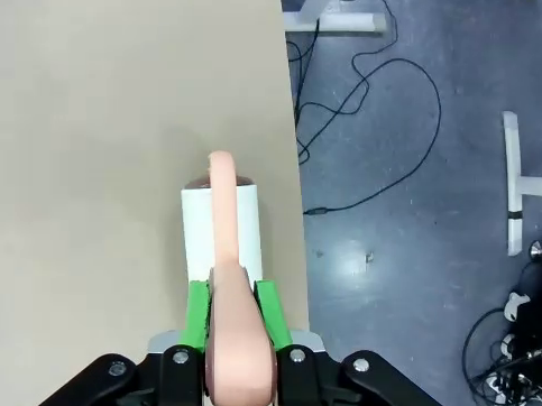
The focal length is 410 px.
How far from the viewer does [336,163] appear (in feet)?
3.495

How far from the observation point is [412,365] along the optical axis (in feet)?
3.753

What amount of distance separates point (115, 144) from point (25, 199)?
3.08 inches

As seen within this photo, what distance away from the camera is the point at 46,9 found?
24.1cm

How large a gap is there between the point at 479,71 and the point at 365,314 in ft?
2.669

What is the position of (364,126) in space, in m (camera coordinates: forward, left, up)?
(1.067, -0.252, 0.206)

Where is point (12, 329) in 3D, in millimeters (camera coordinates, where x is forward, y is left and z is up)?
(256, 195, -98)

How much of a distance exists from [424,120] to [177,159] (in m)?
0.986

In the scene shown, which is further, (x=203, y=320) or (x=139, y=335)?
(x=139, y=335)

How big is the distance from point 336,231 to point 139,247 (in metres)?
0.859

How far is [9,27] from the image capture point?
0.780 feet

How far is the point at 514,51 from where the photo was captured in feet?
3.660

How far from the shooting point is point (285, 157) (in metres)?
0.271

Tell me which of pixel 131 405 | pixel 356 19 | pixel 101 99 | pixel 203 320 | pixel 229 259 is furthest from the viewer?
pixel 356 19

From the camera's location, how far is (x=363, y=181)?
3.539 ft

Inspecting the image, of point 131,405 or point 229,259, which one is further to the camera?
point 229,259

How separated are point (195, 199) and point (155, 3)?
0.152m

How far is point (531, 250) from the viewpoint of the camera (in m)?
1.173

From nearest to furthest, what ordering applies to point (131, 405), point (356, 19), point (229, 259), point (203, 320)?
point (131, 405) → point (203, 320) → point (229, 259) → point (356, 19)

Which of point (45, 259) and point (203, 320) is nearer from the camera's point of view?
point (203, 320)

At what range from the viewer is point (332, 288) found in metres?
1.092

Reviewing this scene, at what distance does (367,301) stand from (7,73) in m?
1.050

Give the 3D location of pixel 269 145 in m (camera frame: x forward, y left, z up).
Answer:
(0.269, 0.001, 0.038)
